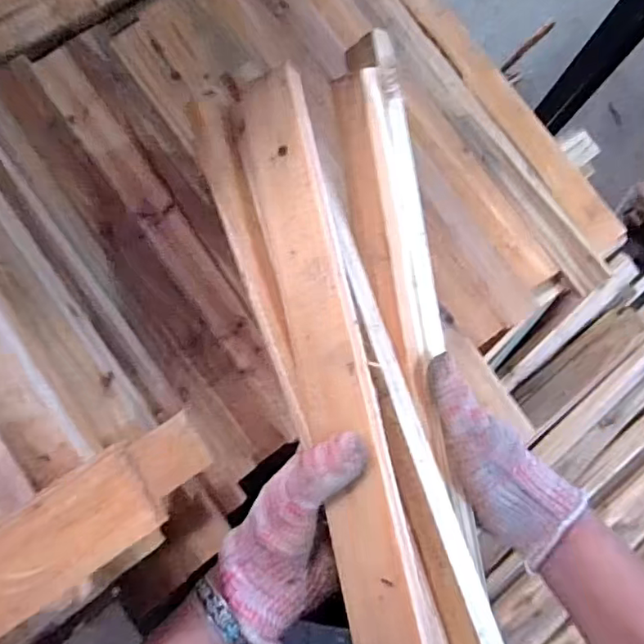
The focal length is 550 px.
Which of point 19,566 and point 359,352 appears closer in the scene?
point 19,566

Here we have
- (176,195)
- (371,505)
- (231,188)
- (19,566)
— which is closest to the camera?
(19,566)

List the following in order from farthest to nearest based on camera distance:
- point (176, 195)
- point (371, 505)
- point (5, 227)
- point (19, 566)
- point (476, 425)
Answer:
point (176, 195)
point (5, 227)
point (476, 425)
point (371, 505)
point (19, 566)

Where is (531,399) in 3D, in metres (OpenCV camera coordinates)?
(0.313, 0.115, 0.802)

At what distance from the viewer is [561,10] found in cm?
203.3

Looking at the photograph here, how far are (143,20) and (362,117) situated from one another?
36.5 centimetres

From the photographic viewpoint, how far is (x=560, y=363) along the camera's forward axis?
790mm

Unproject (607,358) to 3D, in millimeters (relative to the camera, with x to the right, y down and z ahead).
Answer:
(417, 53, 771)

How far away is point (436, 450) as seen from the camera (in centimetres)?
38.7

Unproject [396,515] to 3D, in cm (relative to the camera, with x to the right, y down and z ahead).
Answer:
(4.5, 11.2, 32.8)

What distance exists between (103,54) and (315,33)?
0.23 m

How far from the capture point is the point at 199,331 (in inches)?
22.86

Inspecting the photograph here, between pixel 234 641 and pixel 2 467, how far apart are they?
0.17 m

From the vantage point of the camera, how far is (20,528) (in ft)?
0.86

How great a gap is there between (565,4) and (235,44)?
6.671 feet

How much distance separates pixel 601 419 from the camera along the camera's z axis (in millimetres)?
805

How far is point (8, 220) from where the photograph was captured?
46.4 cm

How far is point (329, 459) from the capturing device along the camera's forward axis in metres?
0.32

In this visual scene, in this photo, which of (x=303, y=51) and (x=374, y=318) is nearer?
(x=374, y=318)

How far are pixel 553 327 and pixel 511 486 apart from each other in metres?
0.48

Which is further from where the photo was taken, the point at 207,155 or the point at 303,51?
the point at 303,51

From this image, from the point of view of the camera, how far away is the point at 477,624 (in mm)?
340

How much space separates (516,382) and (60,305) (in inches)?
23.95
